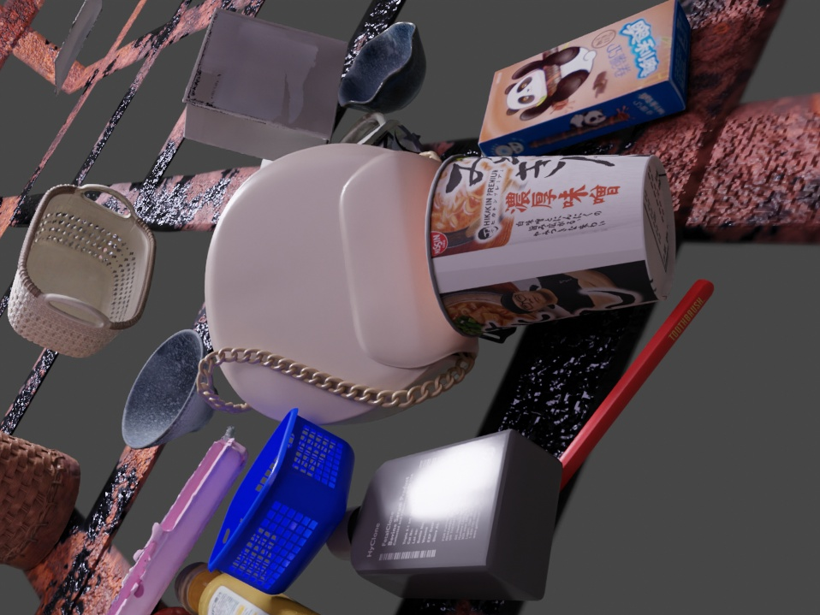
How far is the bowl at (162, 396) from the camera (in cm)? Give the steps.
Edges: (168, 338), (167, 442)
Real span: about 11.1 cm
Span in pixels = sqrt((168 - 167)^2 + (442 - 338)^2) = 104 px
Focal length: about 790 px
Depth = focal length * real span / span in pixels = 790 * 11.1 / 104 = 84.3 cm
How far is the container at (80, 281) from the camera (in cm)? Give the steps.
Edges: (80, 185), (80, 358)
Real span: about 25.0 cm
Span in pixels = 358 - 185 = 173 px
Depth = focal length * real span / span in pixels = 790 * 25.0 / 173 = 114.2 cm
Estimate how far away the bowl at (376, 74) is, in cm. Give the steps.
Edges: (414, 24), (359, 110)
Real span: about 11.0 cm
Span in pixels = sqrt((414 - 359)^2 + (110 - 24)^2) = 102 px
Depth = focal length * real span / span in pixels = 790 * 11.0 / 102 = 85.2 cm
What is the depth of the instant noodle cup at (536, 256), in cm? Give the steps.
Edges: (427, 246), (676, 245)
Real span: about 15.7 cm
Span in pixels = sqrt((676 - 427)^2 + (246 - 245)^2) = 249 px
Depth = focal length * real span / span in pixels = 790 * 15.7 / 249 = 49.8 cm
